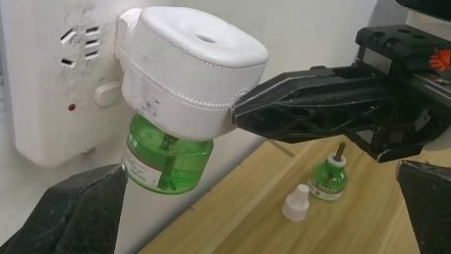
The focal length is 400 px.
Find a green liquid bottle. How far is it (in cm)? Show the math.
Pixel: (166, 158)
Endpoints: (127, 146), (202, 173)
Size in pixels = sqrt((202 - 127)**2 + (173 - 146)**2) = 80 px
Actual size ~ 3.8 cm
Distance = focal length * actual size / size in pixels = 400 * 3.8 / 80 = 19.0 cm
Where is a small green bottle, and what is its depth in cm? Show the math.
Pixel: (328, 179)
Endpoints: (319, 164), (347, 178)
Size in pixels = sqrt((347 - 319)**2 + (178 - 164)**2) = 31 px
Actual size ~ 3.7 cm
Distance = focal length * actual size / size in pixels = 400 * 3.7 / 31 = 47.7 cm
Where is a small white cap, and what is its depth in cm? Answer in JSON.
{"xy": [295, 203], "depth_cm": 44.7}
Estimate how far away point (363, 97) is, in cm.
17.2
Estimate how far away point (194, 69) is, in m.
0.15
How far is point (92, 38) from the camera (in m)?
0.18
